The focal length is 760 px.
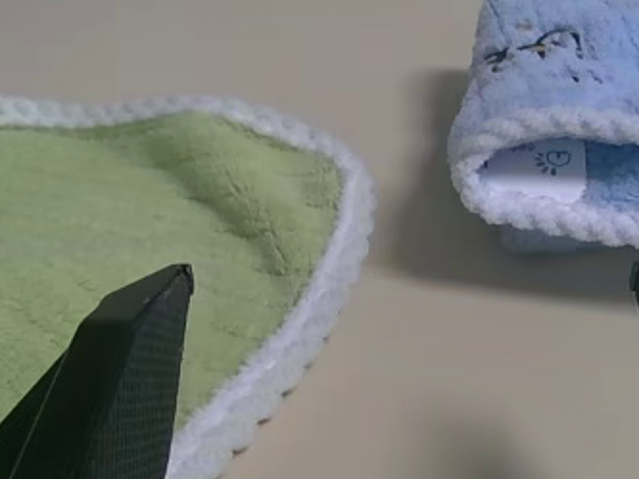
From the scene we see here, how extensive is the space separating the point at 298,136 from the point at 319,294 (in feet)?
0.23

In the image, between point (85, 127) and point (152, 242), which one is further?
point (85, 127)

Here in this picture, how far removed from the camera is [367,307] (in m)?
0.21

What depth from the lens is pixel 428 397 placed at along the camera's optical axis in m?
0.18

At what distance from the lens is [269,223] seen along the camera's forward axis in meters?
0.22

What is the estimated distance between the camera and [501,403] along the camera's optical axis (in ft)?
0.59

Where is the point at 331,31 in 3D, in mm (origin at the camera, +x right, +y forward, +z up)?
(6, 380, 104)

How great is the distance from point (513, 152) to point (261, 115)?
0.292 feet

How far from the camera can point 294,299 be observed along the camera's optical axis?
196mm

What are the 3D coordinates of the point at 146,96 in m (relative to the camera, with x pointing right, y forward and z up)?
(-0.071, 0.317, 0.059)

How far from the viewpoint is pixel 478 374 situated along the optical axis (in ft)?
0.62

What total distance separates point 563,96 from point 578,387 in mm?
73

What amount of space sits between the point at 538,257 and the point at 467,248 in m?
0.02

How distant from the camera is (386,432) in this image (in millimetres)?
174

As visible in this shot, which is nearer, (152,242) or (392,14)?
(152,242)

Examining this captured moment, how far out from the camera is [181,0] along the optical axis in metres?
0.41

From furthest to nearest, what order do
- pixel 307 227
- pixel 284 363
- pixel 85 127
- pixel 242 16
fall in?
1. pixel 242 16
2. pixel 85 127
3. pixel 307 227
4. pixel 284 363

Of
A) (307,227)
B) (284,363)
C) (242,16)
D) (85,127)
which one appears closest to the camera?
(284,363)

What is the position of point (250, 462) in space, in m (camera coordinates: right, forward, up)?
(-0.015, 0.167, -0.049)

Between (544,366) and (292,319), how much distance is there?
0.07 meters

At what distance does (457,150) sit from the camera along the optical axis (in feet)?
0.63

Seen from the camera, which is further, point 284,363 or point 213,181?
point 213,181

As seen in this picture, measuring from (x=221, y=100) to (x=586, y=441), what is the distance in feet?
0.51
